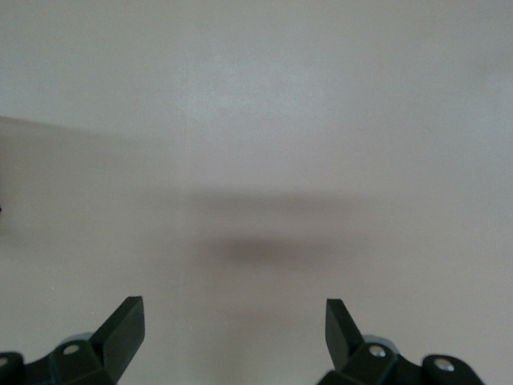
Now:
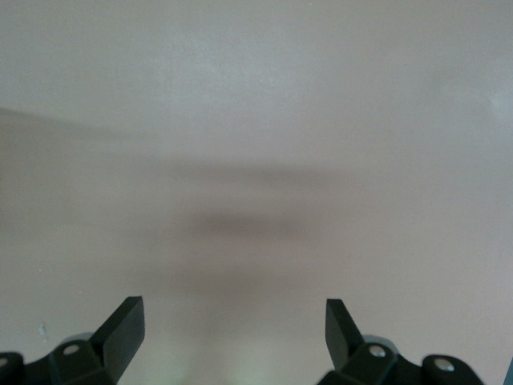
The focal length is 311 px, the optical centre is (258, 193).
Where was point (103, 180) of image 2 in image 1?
[117, 190]
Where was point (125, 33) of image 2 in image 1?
[140, 37]
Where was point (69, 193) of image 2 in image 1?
[83, 205]
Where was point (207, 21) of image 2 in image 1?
[224, 19]
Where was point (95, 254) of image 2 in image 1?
[110, 271]
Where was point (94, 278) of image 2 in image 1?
[108, 297]
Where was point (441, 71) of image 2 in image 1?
[486, 59]
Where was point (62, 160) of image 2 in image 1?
[76, 170]
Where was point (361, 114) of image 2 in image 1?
[395, 111]
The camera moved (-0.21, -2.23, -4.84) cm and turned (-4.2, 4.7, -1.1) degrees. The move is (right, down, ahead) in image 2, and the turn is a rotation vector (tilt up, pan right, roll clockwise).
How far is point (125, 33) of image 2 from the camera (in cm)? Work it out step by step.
Match in image 1: (140, 37)
Lens distortion: small
Corrected for the turn = (140, 37) rotated by (4.2, -4.7, 1.1) degrees = (108, -2)
Shift in y = -2 - 33 = -35 px
Pixels from centre = -2 - 193 = -195 px
Depth = (focal length * move down - pixels from centre * move ahead) / shift = (311 * (-2.23) - (-195) * (-4.84)) / (-35) = (-693.53 - 943.8) / (-35) = -1637.33 / (-35) = 46.8 cm
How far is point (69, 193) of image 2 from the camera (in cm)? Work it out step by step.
Match in image 1: (83, 205)
Lens distortion: small
Corrected for the turn = (83, 205) rotated by (4.2, -4.7, 1.1) degrees = (48, 178)
Shift in x = 48 - 69 = -21 px
Pixels from centre = 48 - 258 = -210 px
Depth = (focal length * move right - pixels from centre * move ahead) / shift = (311 * (-0.21) - (-210) * (-4.84)) / (-21) = (-65.31 - 1016.4) / (-21) = -1081.71 / (-21) = 51.5 cm
